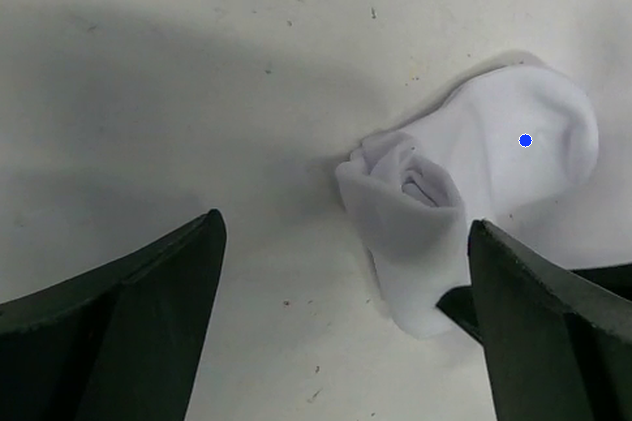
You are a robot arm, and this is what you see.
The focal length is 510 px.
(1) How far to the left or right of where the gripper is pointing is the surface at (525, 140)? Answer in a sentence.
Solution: Measured sideways from the fingers, the position of the surface at (525, 140) is 9.0 cm right.
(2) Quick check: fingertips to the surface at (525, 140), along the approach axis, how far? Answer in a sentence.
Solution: For the fingertips to be even with the surface at (525, 140), the arm must advance 10.4 cm.
